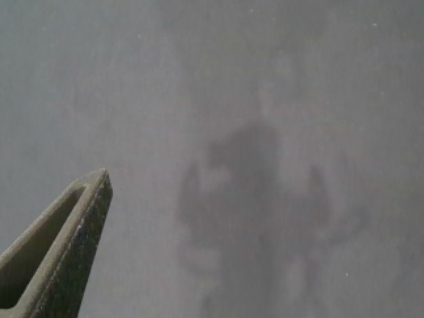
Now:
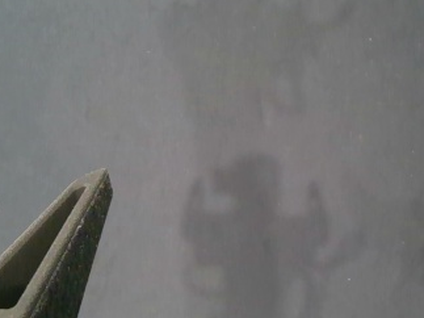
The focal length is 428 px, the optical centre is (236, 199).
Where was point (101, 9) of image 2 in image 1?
out of view
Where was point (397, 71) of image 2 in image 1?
[402, 59]
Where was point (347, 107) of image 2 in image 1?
[348, 96]
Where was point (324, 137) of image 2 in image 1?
[324, 128]
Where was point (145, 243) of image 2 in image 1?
[137, 237]
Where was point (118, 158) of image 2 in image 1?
[109, 148]
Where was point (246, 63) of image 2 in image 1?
[243, 49]
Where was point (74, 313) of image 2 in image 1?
on the gripper
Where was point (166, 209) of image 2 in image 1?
[159, 202]
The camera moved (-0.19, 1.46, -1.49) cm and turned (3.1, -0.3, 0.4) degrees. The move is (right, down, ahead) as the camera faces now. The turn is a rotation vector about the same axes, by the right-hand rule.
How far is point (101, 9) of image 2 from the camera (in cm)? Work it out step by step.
In image 1: out of view, so can't triangulate
Depth by eye ≈ 38.0 cm
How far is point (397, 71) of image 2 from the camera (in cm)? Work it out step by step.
In image 1: (402, 59)
Lens distortion: small
With the camera's turn undone = (402, 59) rotated by (-3.1, 0.3, -0.4) degrees = (401, 83)
Parallax in y = 83 - 71 = 12 px
Pixels from centre = 83 - 199 = -116 px
Depth = (focal length * move down - pixels from centre * move ahead) / parallax = (428 * 1.46 - (-116) * (-1.49)) / 12 = (624.88 - 172.84) / 12 = 452.04 / 12 = 37.7 cm
